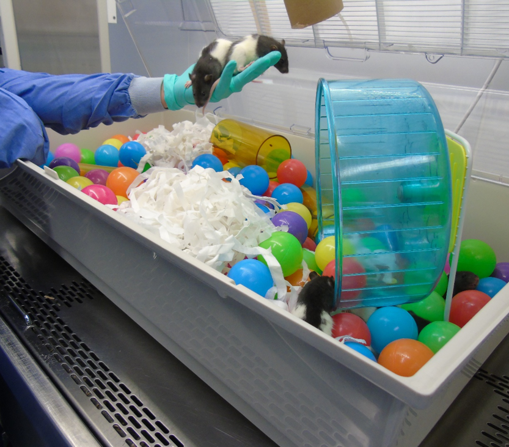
Distance of the green plastic ball near [284, 251] from the lens?
[A] 807 mm
[B] 179 mm
[C] 296 mm
[D] 488 mm
Answer:
A
Distance of the blue plastic ball near [390, 326] from the lens?
[A] 1066 mm
[B] 477 mm
[C] 713 mm
[D] 1594 mm
Answer:
C
Distance of the orange plastic ball near [404, 356] from the lens?
[A] 619 mm
[B] 177 mm
[C] 331 mm
[D] 1156 mm
Answer:
A
Distance of the point at [363, 200] from the lens?
[A] 2916 mm
[B] 645 mm
[C] 1372 mm
[D] 304 mm
Answer:
B
Distance of the teal latex glove from the lens?
[A] 1003 mm
[B] 1575 mm
Answer:
A
